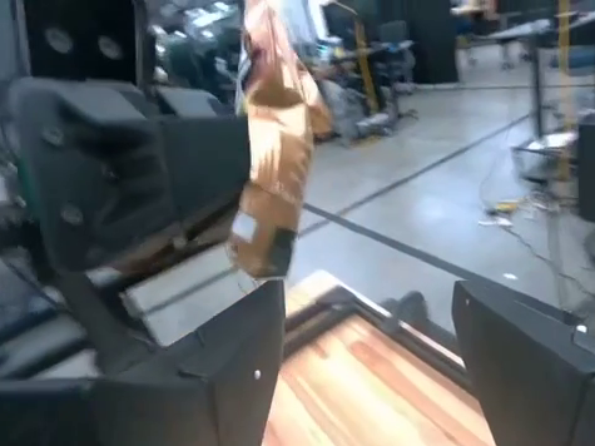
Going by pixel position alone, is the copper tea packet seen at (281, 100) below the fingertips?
no

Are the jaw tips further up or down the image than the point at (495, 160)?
down

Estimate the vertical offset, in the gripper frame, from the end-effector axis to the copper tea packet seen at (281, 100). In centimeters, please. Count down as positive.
-5.0

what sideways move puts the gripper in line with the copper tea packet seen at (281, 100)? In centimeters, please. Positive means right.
-2.3

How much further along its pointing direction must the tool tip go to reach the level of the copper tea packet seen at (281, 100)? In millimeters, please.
5

